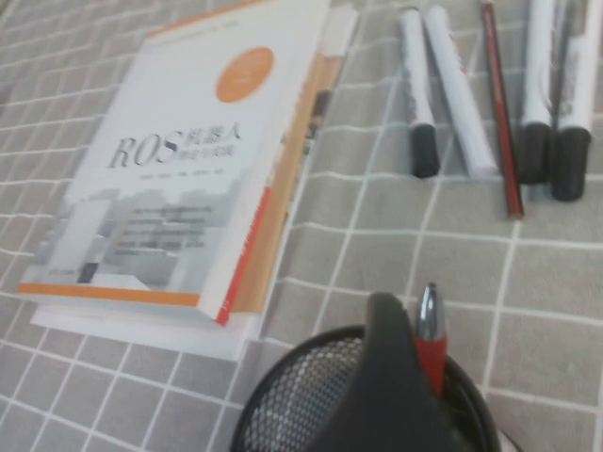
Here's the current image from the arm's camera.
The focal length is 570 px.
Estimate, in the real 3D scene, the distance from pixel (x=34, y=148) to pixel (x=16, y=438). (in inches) 12.8 in
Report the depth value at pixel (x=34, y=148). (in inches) 23.9 in
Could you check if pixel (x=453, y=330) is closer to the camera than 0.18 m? No
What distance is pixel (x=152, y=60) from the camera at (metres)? 0.491 m
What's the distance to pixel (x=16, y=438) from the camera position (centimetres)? 39.6 cm
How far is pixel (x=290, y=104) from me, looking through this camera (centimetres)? 39.0 cm
